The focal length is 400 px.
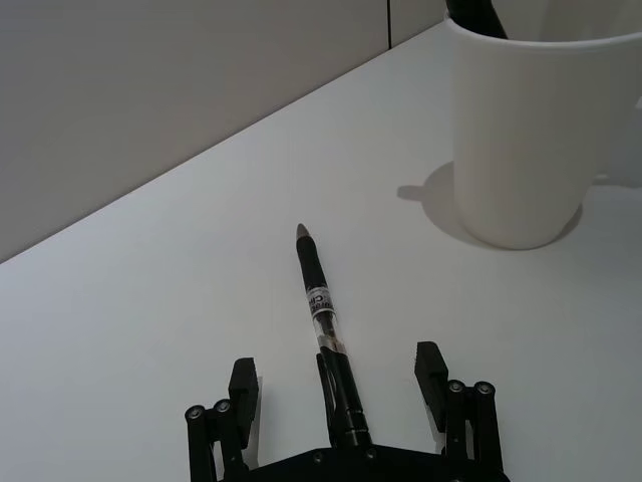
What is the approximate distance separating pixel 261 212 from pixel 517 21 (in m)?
0.183

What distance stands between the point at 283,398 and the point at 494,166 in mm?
147

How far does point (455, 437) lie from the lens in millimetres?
141

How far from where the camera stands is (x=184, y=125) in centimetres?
32.2

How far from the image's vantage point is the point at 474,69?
159 millimetres

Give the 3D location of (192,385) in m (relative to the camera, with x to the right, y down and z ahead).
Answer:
(-0.064, 0.073, 0.193)

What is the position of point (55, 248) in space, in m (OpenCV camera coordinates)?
(-0.186, 0.009, 0.273)

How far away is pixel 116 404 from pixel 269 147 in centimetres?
21.4

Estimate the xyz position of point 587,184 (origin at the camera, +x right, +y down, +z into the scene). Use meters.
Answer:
(0.127, -0.024, 0.188)

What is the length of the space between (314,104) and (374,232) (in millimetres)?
174

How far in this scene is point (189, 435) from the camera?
5.67 inches

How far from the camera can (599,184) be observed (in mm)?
248

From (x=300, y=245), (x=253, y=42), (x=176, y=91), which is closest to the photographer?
(x=300, y=245)

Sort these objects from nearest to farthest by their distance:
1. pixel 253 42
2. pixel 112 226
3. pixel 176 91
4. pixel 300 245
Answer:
1. pixel 300 245
2. pixel 112 226
3. pixel 176 91
4. pixel 253 42

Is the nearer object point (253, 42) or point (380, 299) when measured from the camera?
point (380, 299)

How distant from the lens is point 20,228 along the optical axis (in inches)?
10.66

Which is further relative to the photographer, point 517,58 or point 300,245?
point 300,245

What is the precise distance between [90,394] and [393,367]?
150mm

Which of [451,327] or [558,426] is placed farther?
[451,327]

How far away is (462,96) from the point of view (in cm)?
17.8

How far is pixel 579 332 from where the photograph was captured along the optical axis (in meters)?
0.184

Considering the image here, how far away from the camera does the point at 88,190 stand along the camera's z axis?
0.958 ft

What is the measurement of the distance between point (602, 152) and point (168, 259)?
0.241 meters
